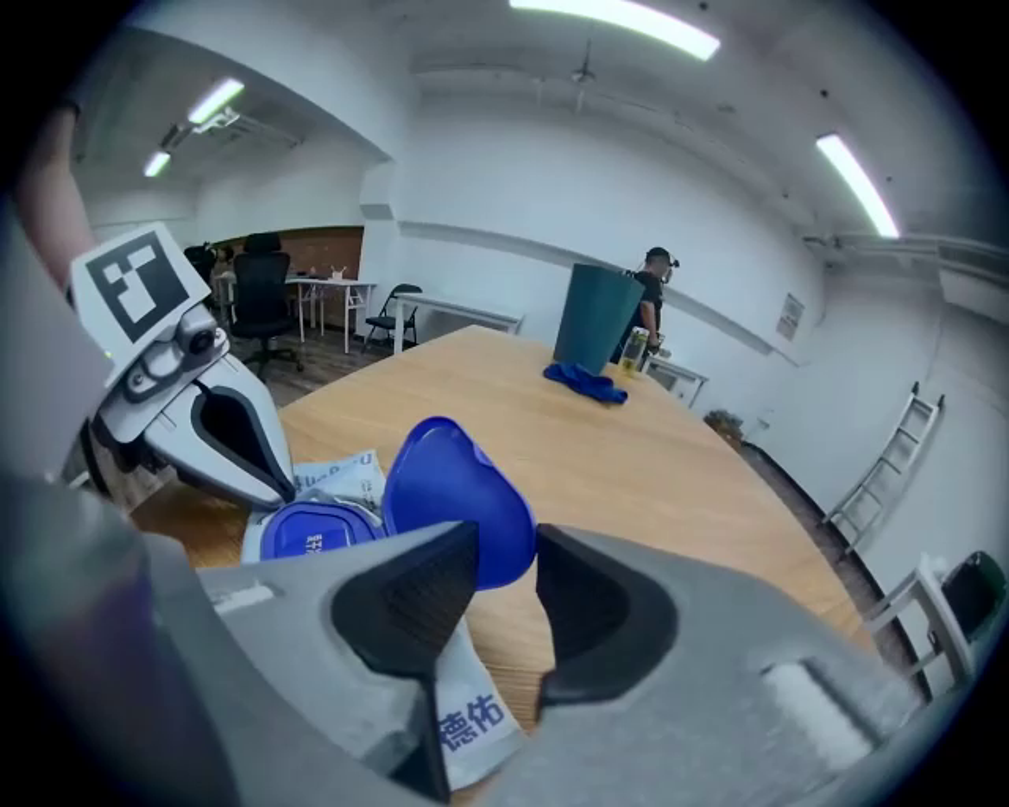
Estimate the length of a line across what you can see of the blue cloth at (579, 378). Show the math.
Physical span ≈ 18.3 cm
Opposite edges: (549, 365), (624, 399)
Apparent span = sqrt((624 - 549)^2 + (399 - 365)^2) = 82 px
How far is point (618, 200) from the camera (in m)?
1.75
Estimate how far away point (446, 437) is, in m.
0.14
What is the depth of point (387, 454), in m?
0.21
